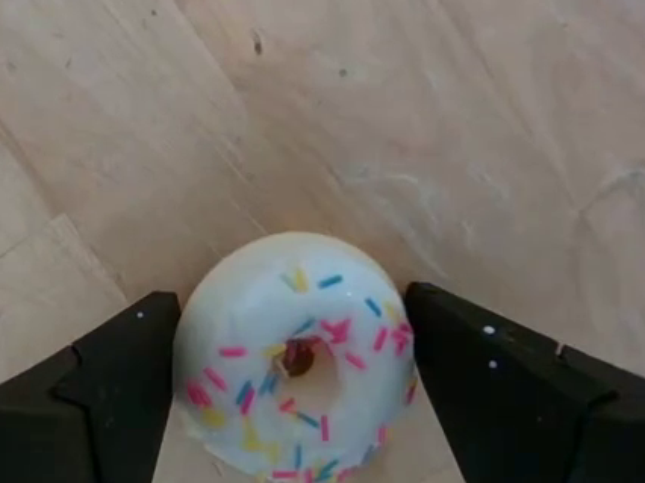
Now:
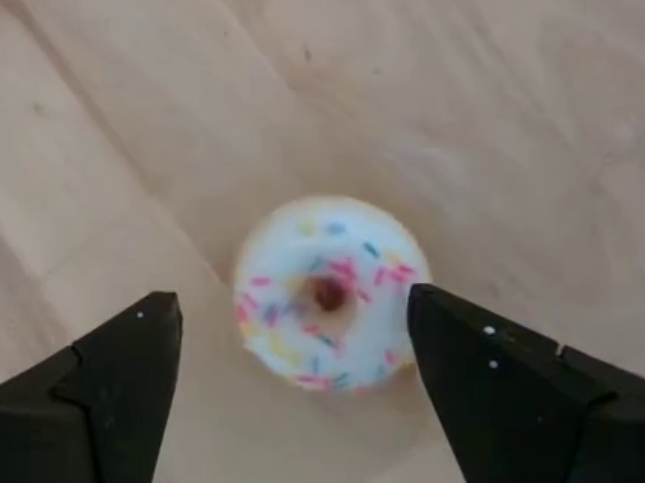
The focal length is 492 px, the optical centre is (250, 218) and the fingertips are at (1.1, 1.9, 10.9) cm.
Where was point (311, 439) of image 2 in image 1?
out of view
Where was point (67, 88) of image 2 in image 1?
out of view
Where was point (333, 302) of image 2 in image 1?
[304, 361]
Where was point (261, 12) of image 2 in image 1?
out of view
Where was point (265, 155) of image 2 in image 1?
[201, 169]
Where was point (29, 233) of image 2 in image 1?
out of view
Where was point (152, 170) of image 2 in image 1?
[57, 180]
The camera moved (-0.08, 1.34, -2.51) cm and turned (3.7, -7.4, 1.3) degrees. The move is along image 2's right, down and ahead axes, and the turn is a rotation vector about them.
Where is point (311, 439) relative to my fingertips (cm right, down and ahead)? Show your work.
Same point in image 1: out of view, so can't triangulate
Estimated depth: about 13.3 cm
Right of the camera = (x - centre x) * depth / focal length = (311 - 250) * 13.3 / 492 = 1.6 cm
Down from the camera = (y - centre y) * depth / focal length = (439 - 218) * 13.3 / 492 = 6.0 cm
Offset = (right, down, depth) - fingertips = (1.6, 6.0, 13.3) - (1.1, 1.9, 10.9) = (0.5, 4.1, 2.4) cm
Between the fingers? no
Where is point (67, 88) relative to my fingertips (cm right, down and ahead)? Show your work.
Same point in image 1: out of view, so can't triangulate
Estimated depth: about 13.8 cm
Right of the camera = (x - centre x) * depth / focal length = (67 - 250) * 13.8 / 492 = -5.1 cm
Down from the camera = (y - centre y) * depth / focal length = (88 - 218) * 13.8 / 492 = -3.6 cm
Offset = (right, down, depth) - fingertips = (-5.1, -3.6, 13.8) - (1.1, 1.9, 10.9) = (-6.2, -5.5, 2.9) cm
Between the fingers? no
